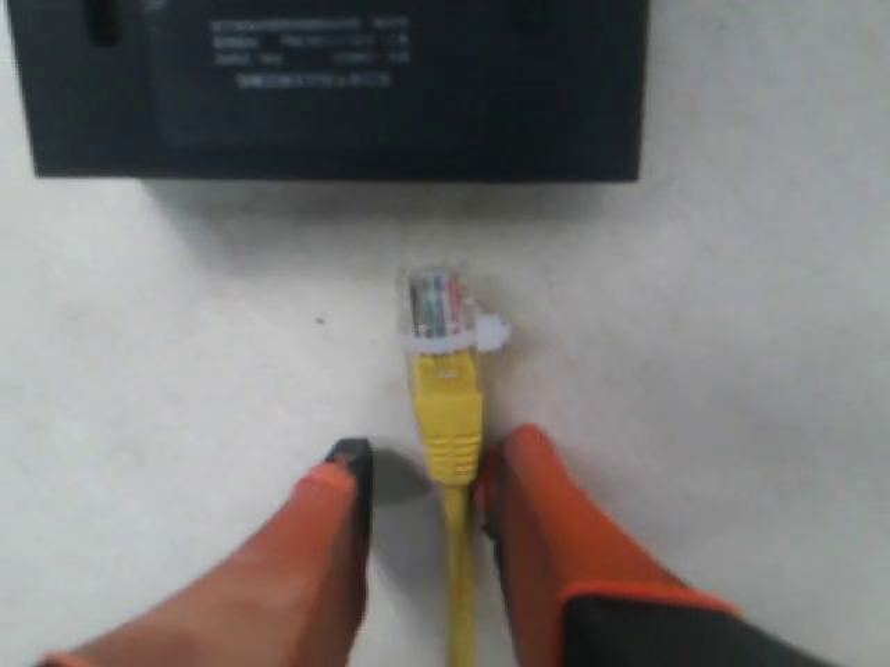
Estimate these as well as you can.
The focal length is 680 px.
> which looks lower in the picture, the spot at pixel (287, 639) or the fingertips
the spot at pixel (287, 639)
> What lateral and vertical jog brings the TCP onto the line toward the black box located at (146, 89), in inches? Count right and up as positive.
(-1.5, 2.6)
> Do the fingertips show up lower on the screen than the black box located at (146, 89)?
yes
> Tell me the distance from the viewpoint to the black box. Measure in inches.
3.5
